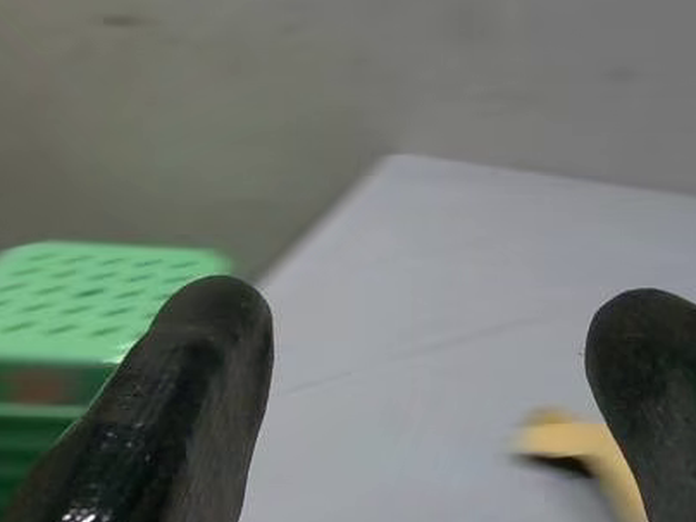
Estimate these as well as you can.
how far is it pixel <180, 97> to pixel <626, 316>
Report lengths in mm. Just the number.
848
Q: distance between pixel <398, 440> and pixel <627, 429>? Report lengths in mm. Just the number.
222
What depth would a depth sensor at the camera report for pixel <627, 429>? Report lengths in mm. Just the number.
92
